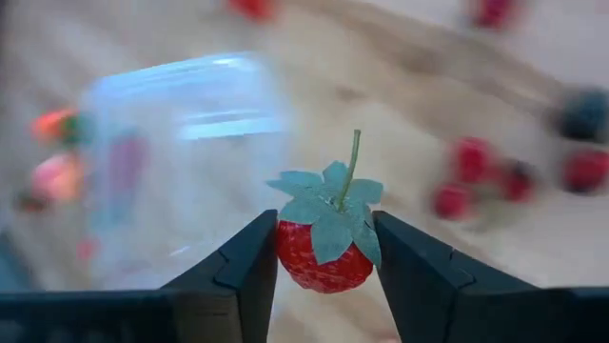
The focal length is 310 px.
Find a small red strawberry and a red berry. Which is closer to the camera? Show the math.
Small red strawberry: at (586, 167), depth ≈ 17.0 cm
Red berry: at (453, 196), depth ≈ 19.0 cm
Compare the depths: 17.0 < 19.0
Closer: small red strawberry
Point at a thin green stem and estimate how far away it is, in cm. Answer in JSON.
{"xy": [356, 132], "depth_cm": 22.0}
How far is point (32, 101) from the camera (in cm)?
43.1
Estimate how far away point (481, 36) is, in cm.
18.9
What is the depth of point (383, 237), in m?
0.094
